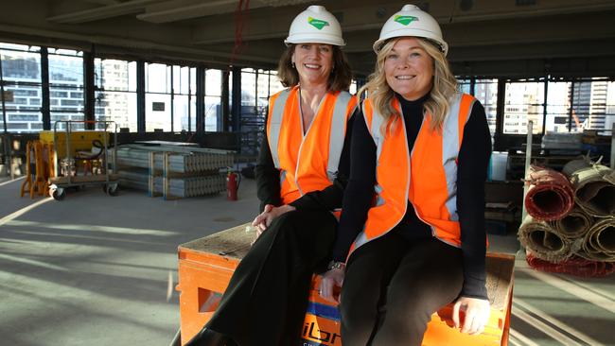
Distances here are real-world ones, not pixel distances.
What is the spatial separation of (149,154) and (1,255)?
215 inches

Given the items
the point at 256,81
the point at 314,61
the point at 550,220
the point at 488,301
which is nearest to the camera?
the point at 488,301

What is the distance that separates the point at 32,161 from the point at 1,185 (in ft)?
7.90

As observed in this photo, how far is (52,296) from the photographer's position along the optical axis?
17.1 ft

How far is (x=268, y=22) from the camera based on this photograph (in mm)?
14656

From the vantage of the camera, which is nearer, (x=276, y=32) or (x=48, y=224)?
(x=48, y=224)

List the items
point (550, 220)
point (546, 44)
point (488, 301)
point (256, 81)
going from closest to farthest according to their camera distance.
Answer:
point (488, 301)
point (550, 220)
point (546, 44)
point (256, 81)

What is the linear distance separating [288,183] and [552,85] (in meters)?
22.2

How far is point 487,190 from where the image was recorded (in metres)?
8.57

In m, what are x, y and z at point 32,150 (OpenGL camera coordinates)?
(-6.24, 0.50, -12.01)

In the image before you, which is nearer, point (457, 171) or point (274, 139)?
point (457, 171)

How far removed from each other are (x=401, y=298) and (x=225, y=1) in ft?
31.9

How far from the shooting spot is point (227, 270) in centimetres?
294

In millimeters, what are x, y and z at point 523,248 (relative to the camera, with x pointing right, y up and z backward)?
(2994, -1042, -7328)

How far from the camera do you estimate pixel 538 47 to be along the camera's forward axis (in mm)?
18078

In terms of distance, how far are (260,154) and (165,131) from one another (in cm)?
1916

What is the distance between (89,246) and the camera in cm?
725

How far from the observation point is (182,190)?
1139 cm

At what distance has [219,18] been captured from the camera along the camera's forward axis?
604 inches

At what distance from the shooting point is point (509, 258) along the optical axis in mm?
3174

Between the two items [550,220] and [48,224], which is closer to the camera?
[550,220]

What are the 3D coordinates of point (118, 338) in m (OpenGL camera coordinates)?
(-1.50, -1.32, -4.20)

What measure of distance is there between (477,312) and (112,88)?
1961cm
